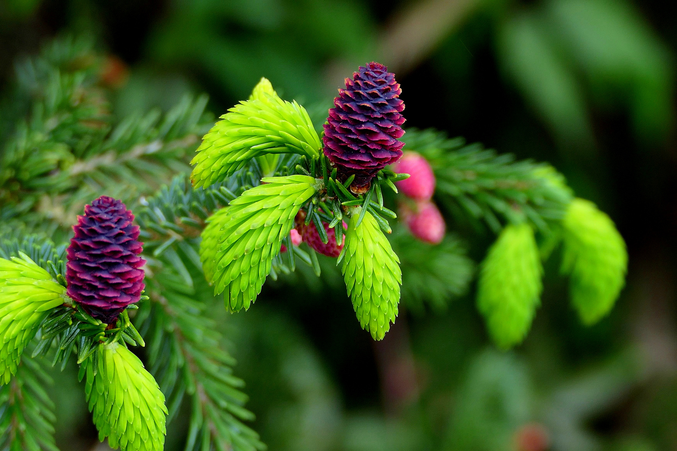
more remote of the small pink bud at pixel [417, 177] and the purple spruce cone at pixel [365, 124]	small pink bud
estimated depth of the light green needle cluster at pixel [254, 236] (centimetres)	19
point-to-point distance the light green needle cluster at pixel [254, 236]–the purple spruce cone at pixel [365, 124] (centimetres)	5
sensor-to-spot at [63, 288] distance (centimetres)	21
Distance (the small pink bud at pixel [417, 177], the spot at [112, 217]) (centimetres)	12
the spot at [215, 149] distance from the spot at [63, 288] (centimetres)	6
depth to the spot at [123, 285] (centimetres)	20
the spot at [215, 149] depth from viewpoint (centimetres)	20
